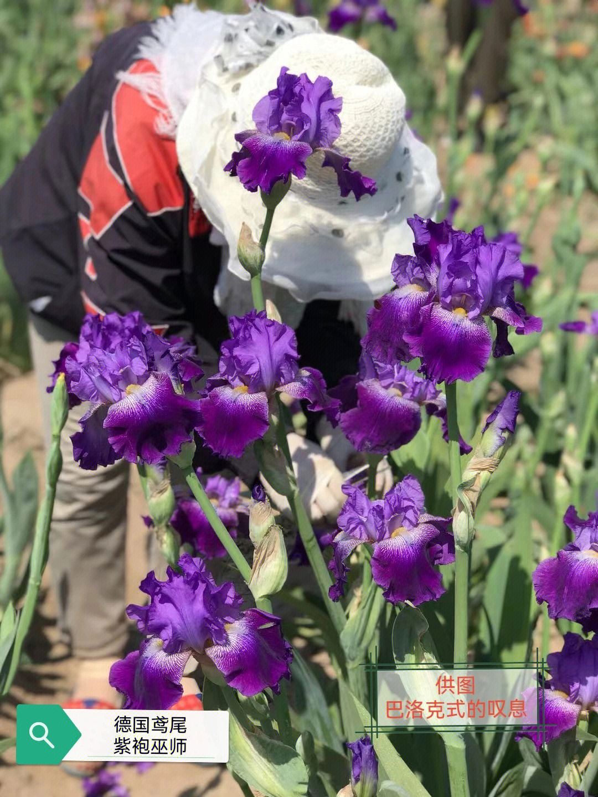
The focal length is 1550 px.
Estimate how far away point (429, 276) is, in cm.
130.4
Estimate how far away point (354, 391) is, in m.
1.504
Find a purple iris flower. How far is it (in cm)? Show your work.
Pixel: (201, 637)
Opposite edges: (113, 664), (280, 633)
Span in pixels = √((280 − 113)² + (664 − 633)²) = 170 px
Real span ≈ 14.0 cm
Distance from the camera = focal length × real span / span in pixels = 1550 × 14.0 / 170 = 127.6 cm
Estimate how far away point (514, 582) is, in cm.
171.7
